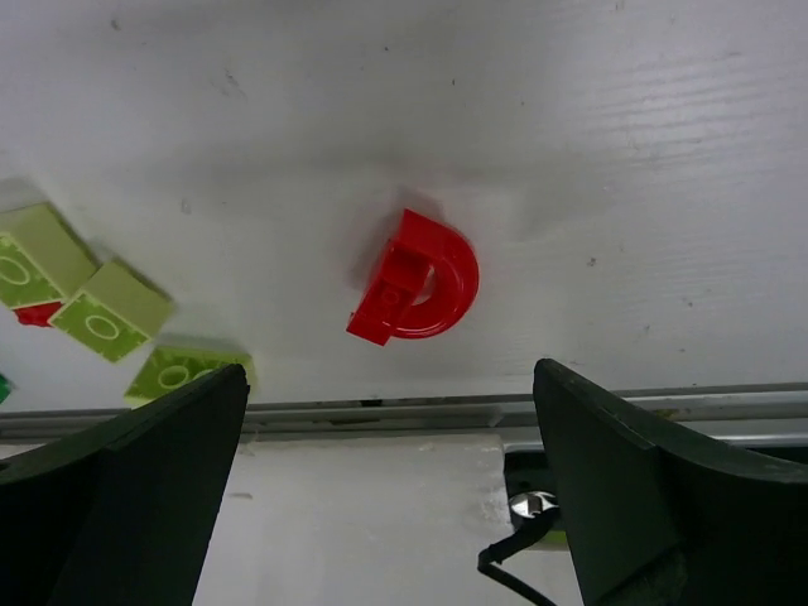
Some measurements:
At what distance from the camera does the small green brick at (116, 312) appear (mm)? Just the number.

191

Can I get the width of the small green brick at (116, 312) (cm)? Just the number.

3.1

